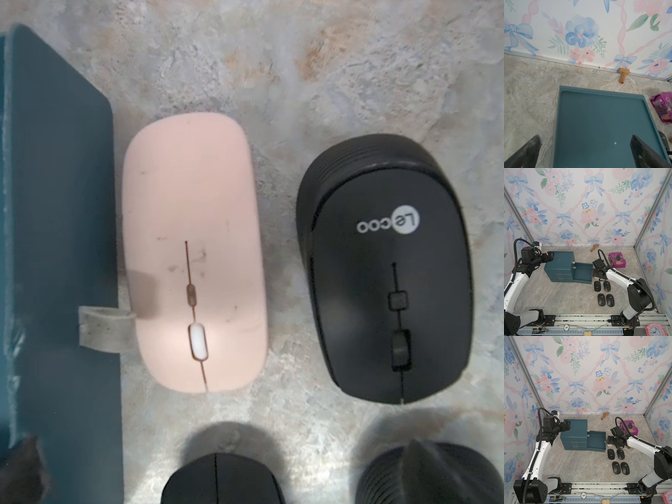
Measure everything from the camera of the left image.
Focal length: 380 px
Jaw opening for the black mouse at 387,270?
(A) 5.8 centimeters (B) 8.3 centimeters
A
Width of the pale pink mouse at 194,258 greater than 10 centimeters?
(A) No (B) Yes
A
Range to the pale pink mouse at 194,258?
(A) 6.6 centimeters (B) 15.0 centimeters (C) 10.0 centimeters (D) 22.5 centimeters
B
